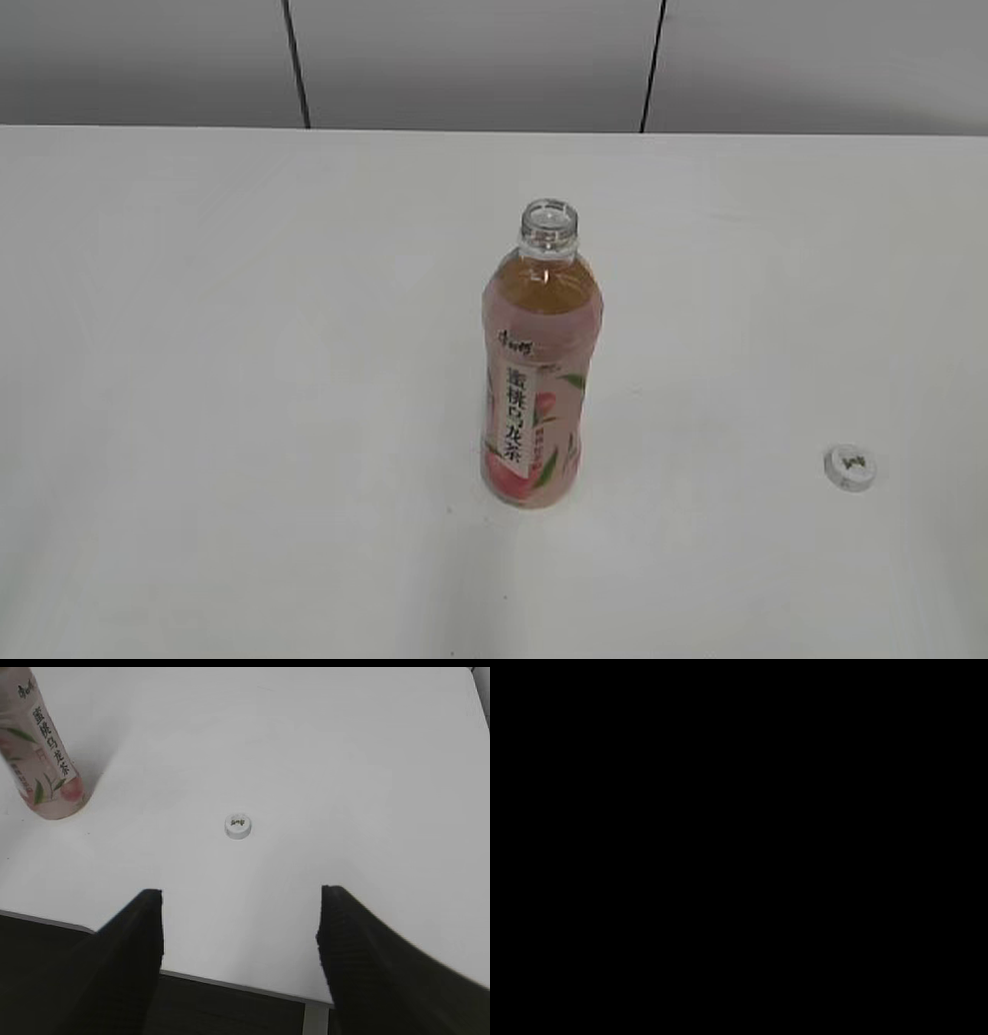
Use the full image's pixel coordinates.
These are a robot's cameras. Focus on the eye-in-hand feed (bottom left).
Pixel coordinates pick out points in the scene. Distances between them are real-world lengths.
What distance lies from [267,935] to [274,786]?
0.637ft

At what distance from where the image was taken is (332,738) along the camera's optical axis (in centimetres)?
52.4

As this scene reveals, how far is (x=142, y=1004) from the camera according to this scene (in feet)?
0.323

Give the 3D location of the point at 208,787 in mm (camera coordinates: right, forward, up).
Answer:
(-47, 465, 61)

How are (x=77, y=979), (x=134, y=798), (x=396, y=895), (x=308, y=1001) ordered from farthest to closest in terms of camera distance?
(x=134, y=798)
(x=396, y=895)
(x=308, y=1001)
(x=77, y=979)

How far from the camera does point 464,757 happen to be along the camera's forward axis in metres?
0.506

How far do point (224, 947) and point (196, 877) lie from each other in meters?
0.080

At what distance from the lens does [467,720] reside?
553 mm

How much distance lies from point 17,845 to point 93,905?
0.386 feet

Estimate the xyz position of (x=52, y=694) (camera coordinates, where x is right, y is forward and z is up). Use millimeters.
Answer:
(-287, 560, 209)

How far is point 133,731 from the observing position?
20.42 inches

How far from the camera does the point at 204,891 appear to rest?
0.381m

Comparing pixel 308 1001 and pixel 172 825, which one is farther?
pixel 172 825

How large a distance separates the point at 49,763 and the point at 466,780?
488 millimetres

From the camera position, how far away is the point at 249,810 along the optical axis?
445mm

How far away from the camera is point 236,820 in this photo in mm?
425

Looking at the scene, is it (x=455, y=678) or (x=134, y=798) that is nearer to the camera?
(x=134, y=798)
